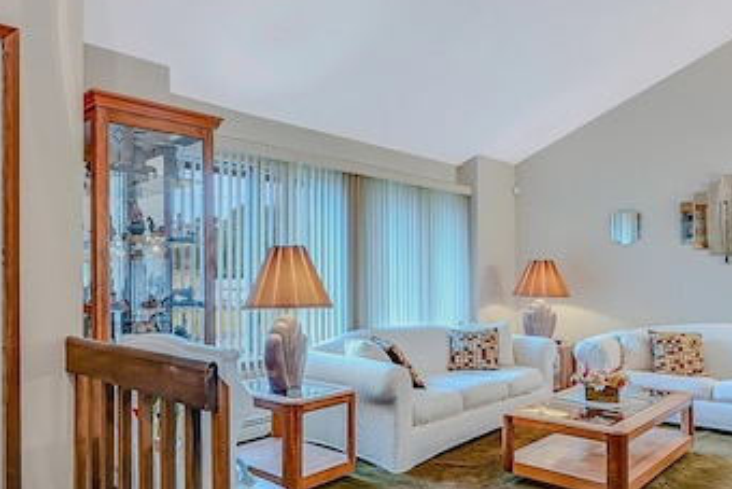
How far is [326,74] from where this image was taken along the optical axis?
401 cm

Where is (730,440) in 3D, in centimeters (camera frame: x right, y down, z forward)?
(242, 135, 449)

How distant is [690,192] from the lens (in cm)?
570

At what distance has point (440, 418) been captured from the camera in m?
3.79

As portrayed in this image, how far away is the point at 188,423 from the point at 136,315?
1.31 metres

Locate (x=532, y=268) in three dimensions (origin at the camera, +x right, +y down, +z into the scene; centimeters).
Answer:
(151, 24, 607)

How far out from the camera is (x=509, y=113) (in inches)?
216

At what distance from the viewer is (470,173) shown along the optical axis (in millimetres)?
6113

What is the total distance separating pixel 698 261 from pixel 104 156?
16.3 feet

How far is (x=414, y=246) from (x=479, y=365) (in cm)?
125

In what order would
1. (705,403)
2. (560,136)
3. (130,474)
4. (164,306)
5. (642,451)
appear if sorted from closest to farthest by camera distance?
(130,474), (164,306), (642,451), (705,403), (560,136)

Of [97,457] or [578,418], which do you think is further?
[578,418]

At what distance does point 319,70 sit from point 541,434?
2.89 metres

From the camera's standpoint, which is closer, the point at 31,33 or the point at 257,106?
the point at 31,33

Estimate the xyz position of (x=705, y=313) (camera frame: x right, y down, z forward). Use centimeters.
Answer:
(276, 60, 556)

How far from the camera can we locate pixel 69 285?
2.21 meters

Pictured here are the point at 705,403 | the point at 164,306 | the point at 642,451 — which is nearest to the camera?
the point at 164,306

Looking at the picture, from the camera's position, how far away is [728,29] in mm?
5433

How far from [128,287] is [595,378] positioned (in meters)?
2.73

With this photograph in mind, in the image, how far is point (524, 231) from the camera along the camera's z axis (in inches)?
259

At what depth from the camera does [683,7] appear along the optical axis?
15.9ft

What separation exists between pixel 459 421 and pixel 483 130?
2.72 m

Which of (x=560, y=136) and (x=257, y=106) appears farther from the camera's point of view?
(x=560, y=136)
